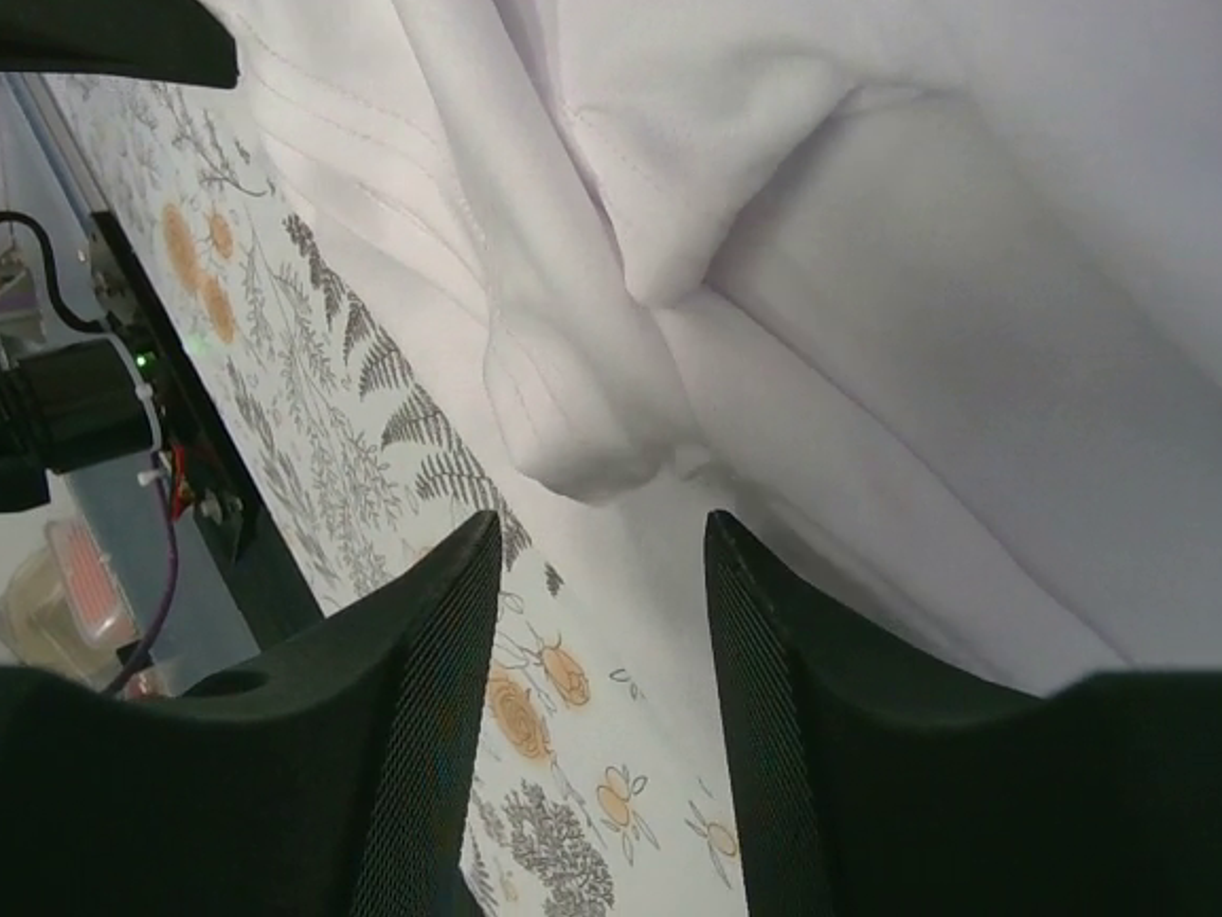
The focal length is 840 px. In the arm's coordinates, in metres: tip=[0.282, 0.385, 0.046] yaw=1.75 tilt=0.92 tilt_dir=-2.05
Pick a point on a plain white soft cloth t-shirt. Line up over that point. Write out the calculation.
Plain white soft cloth t-shirt: at (854, 225)
Where the gripper would land: (693, 486)
Gap right in the picture ≈ 0.029 m
Gap up in the picture ≈ 0.054 m
Picture right, in the arm's axes = (cos(yaw), sin(yaw)) = (cos(1.75), sin(1.75)) = (-0.178, 0.984)
Picture up, in the arm's axes = (-sin(yaw), cos(yaw)) = (-0.984, -0.178)
Move = gap right × picture right + gap up × picture up = 0.029 × (-0.178, 0.984) + 0.054 × (-0.984, -0.178) = (-0.058, 0.019) m
New position = tip + move = (0.282, 0.385) + (-0.058, 0.019) = (0.224, 0.404) m
Distance to move = √((-0.058)² + 0.019²) = 0.061 m
Lined up before moving (within 0.02 m)? 0.061 ≥ 0.02, so no
